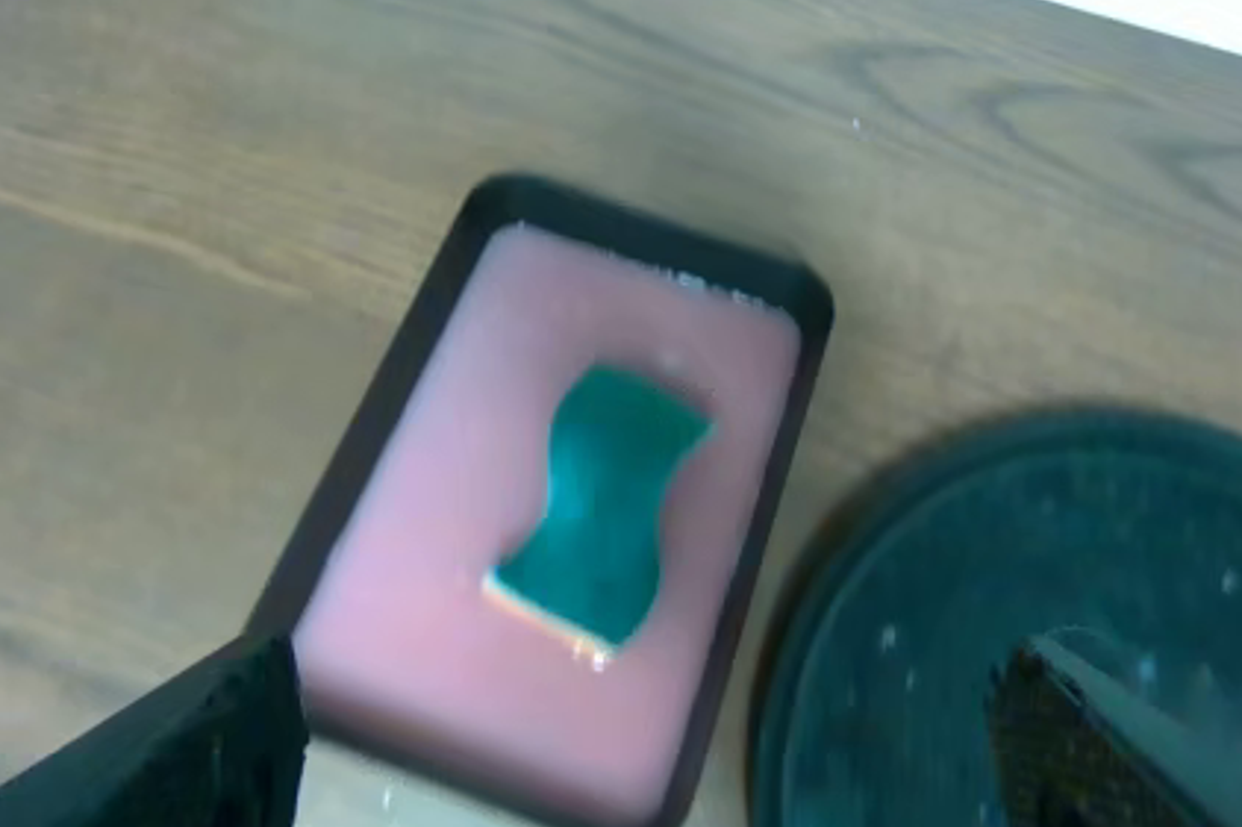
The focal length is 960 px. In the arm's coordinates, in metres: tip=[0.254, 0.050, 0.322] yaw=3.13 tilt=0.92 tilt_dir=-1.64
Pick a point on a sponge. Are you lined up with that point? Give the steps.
Sponge: at (578, 581)
Going straight down, the gripper lands at: (580, 785)
Offset right in the image ~ -0.004 m
Offset up in the image ~ 0.078 m
Image right, in the arm's axes = (cos(yaw), sin(yaw)) = (cos(3.13), sin(3.13)) = (-1.000, 0.012)
Image up, in the arm's axes = (-sin(yaw), cos(yaw)) = (-0.012, -1.000)
Move = offset right * image right + offset up * image up = -0.004 * (-1.000, 0.012) + 0.078 * (-0.012, -1.000) = (0.003, -0.078) m
Target = tip + move = (0.254, 0.050) + (0.003, -0.078) = (0.257, -0.028) m
Length of the move = sqrt(0.003**2 + (-0.078)**2) = 0.078 m
Lined up (within 0.02 m)? 0.078 >= 0.02, so no
